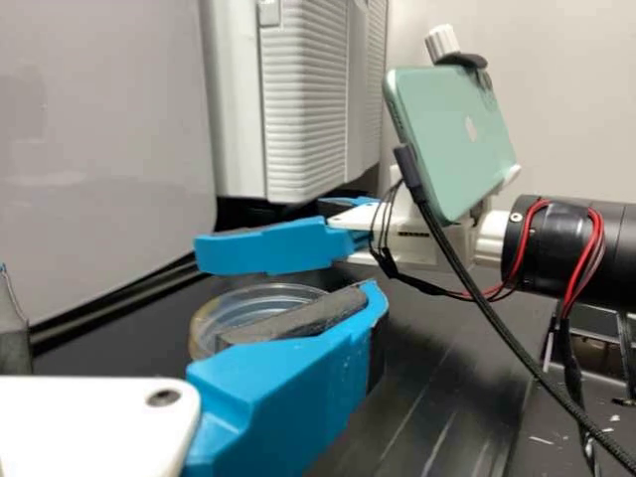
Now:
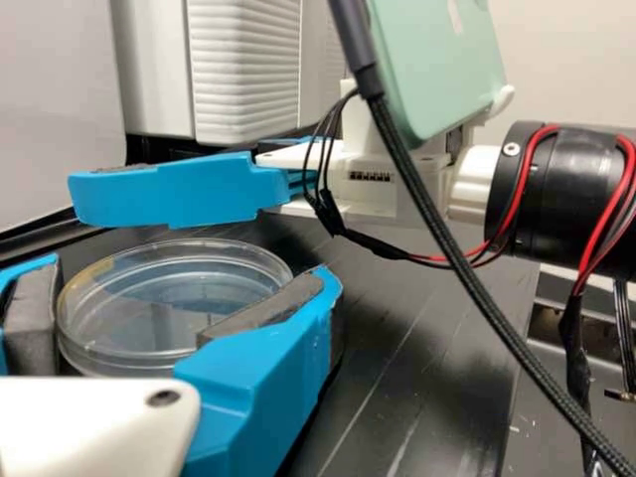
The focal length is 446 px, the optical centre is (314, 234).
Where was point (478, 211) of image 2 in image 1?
[496, 259]
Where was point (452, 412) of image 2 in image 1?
[482, 405]
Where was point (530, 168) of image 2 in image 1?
[529, 230]
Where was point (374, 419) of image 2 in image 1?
[426, 408]
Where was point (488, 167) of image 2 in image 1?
[501, 228]
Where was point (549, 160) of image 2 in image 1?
[542, 225]
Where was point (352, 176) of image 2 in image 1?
[400, 233]
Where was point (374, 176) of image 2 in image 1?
[417, 232]
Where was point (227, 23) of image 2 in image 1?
[295, 112]
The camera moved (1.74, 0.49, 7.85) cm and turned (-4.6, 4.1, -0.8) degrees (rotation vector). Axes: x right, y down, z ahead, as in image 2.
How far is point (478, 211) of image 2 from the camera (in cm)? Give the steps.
In image 1: (496, 259)
Lens distortion: small
Corrected for the turn = (496, 259) rotated by (4.6, -4.1, 0.8) degrees = (459, 225)
Disparity in x = 459 − 478 = -19 px
Pixels from centre = 459 − 314 = 145 px
Depth = (focal length × move right − pixels from centre × move ahead) ÷ disparity = (446 × 1.74 − 145 × 7.85) ÷ (-19) = (776.04 − 1138.25) ÷ (-19) = -362.21 ÷ (-19) = 19.1 cm
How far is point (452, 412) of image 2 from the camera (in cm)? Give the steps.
In image 1: (482, 405)
Lens distortion: small
Corrected for the turn = (482, 405) rotated by (4.6, -4.1, 0.8) degrees = (441, 364)
Disparity in y = 364 − 412 = -48 px
Pixels from centre = 364 − 234 = 130 px
Depth = (focal length × move down − pixels from centre × move ahead) ÷ disparity = (446 × 0.49 − 130 × 7.85) ÷ (-48) = (218.54 − 1020.5) ÷ (-48) = -801.96 ÷ (-48) = 16.7 cm
